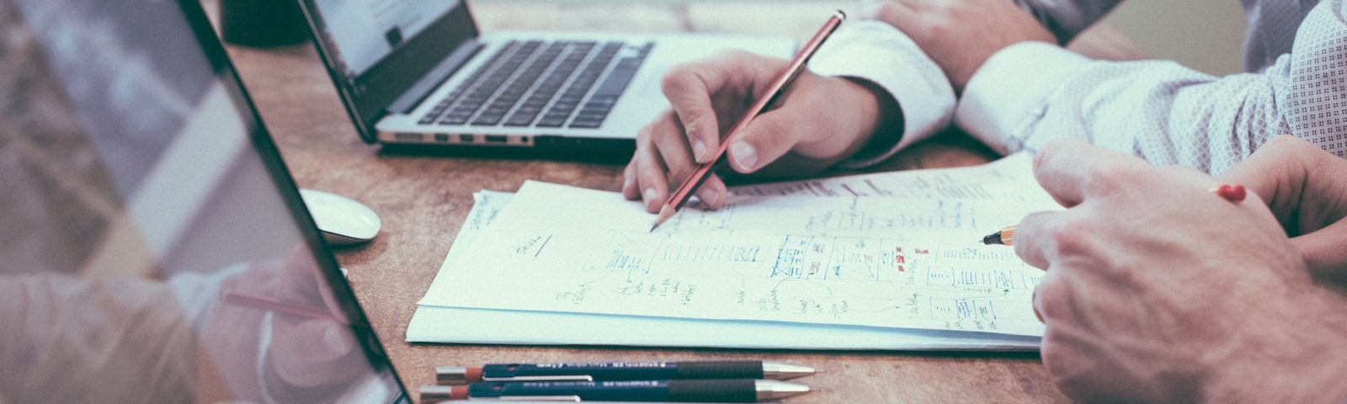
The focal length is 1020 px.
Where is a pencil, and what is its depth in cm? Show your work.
Location: (1219, 192)
Endpoints: (982, 240), (1246, 192)
Apparent size = √((1246 − 982)² + (240 − 192)²) = 268 px
Real size ≈ 10.2 cm
Distance = focal length × real size ÷ apparent size = 1020 × 10.2 ÷ 268 = 38.8 cm
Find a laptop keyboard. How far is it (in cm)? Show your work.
Location: (543, 87)
Endpoints: (419, 121), (653, 46)
Apparent size = √((653 − 419)² + (121 − 46)²) = 246 px
Real size ≈ 17.1 cm
Distance = focal length × real size ÷ apparent size = 1020 × 17.1 ÷ 246 = 70.9 cm
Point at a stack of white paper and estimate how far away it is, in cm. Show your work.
Location: (747, 268)
Endpoints: (434, 284), (1032, 268)
Apparent size = √((1032 − 434)² + (284 − 268)²) = 598 px
Real size ≈ 28.5 cm
Distance = focal length × real size ÷ apparent size = 1020 × 28.5 ÷ 598 = 48.6 cm
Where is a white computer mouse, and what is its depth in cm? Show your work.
Location: (341, 217)
Endpoints: (300, 195), (377, 233)
Apparent size = √((377 − 300)² + (233 − 195)²) = 86 px
Real size ≈ 4.6 cm
Distance = focal length × real size ÷ apparent size = 1020 × 4.6 ÷ 86 = 54.6 cm
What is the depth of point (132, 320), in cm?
30.4
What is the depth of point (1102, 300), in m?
0.389
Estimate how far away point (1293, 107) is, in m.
0.505
